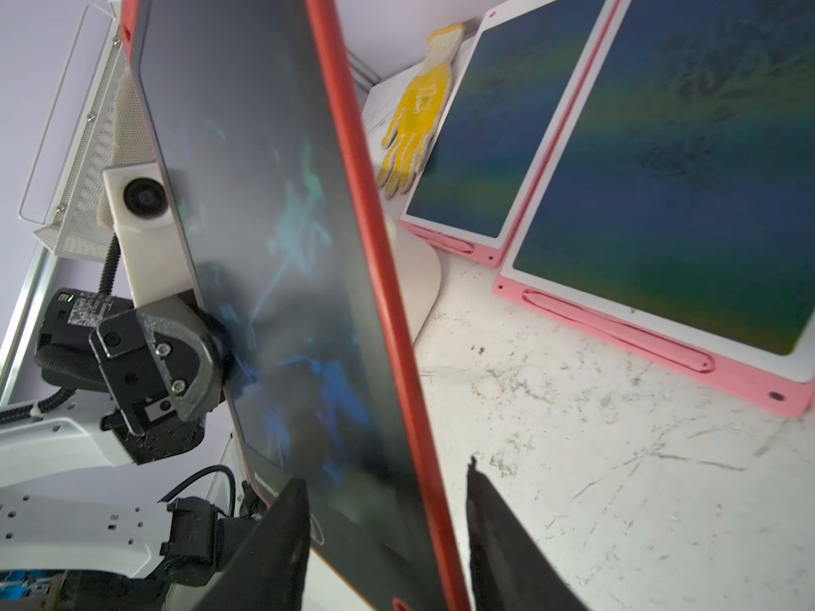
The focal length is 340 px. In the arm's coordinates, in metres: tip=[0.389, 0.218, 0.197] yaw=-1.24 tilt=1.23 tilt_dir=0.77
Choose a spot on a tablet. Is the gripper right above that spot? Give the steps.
Tablet: pixel (696, 240)
Spot straight below the gripper: (630, 513)
Gap right in the picture ≈ 0.081 m
Gap up in the picture ≈ 0.129 m
Picture right, in the arm's axes = (cos(yaw), sin(yaw)) = (cos(-1.24), sin(-1.24)) = (0.325, -0.946)
Picture up, in the arm's axes = (-sin(yaw), cos(yaw)) = (0.946, 0.325)
Move = gap right * picture right + gap up * picture up = 0.081 * (0.325, -0.946) + 0.129 * (0.946, 0.325) = (0.148, -0.035) m
Goal = tip + move = (0.389, 0.218) + (0.148, -0.035) = (0.537, 0.183) m
Length of the move = sqrt(0.148^2 + (-0.035)^2) = 0.152 m
Lined up (within 0.02 m)? 0.152 >= 0.02, so no
